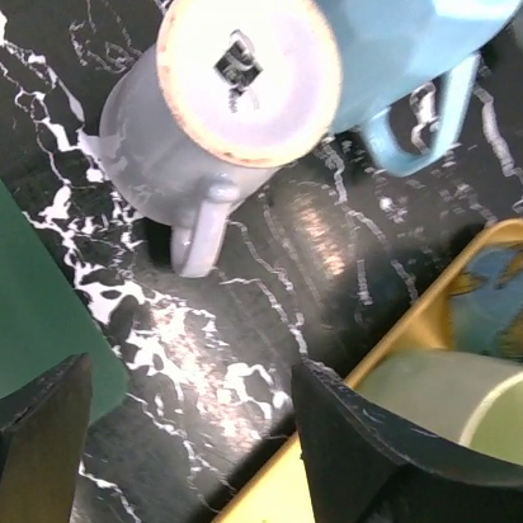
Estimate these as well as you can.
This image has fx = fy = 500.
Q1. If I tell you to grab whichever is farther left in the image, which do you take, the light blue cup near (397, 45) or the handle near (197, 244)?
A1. the handle

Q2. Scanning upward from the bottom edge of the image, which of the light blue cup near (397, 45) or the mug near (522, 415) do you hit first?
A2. the mug

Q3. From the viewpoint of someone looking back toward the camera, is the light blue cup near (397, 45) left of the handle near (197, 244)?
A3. yes

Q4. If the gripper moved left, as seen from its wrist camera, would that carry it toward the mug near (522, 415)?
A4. no

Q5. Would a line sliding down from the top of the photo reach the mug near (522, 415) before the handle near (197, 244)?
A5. no

